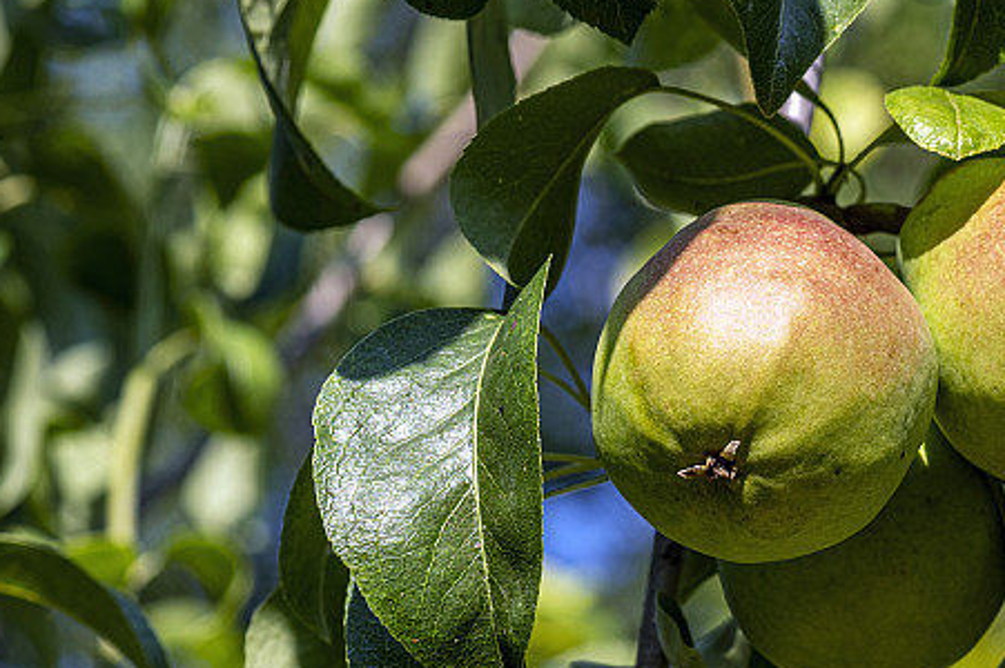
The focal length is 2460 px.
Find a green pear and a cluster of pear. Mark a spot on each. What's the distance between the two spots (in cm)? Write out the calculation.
Green pear: pixel (763, 386), depth: about 46.7 cm
Cluster of pear: pixel (865, 372), depth: about 47.2 cm
Gap across the image: about 2.0 cm
Depth gap = 47.2 - 46.7 = 0.5 cm
Total distance = sqrt(gap across the image^2 + depth gap^2) = sqrt(2.0^2 + 0.5^2) = 2.1 cm
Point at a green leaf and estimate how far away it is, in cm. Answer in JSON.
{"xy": [442, 482], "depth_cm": 46.4}
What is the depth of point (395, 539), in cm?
45.7
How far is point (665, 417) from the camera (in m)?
0.47
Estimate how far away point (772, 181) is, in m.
0.58
